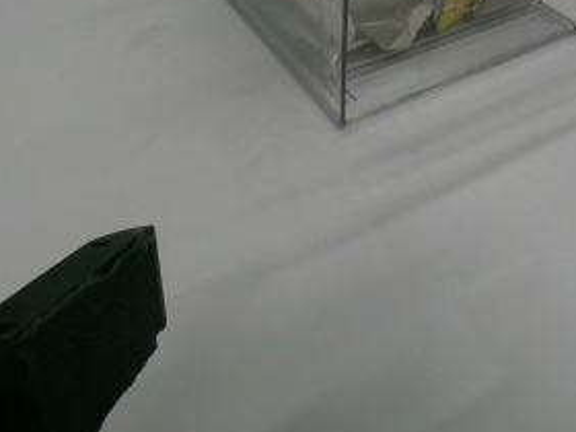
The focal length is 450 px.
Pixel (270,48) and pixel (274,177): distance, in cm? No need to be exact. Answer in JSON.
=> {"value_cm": 9}
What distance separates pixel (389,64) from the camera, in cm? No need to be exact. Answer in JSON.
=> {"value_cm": 22}
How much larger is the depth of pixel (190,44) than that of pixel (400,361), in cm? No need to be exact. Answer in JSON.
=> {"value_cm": 10}
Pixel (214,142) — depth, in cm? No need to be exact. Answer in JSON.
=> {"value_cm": 20}
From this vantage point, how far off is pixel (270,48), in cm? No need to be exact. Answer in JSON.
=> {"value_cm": 23}
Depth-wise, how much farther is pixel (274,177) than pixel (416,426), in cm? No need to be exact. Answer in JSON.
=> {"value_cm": 6}
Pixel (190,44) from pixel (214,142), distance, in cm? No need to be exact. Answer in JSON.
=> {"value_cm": 8}
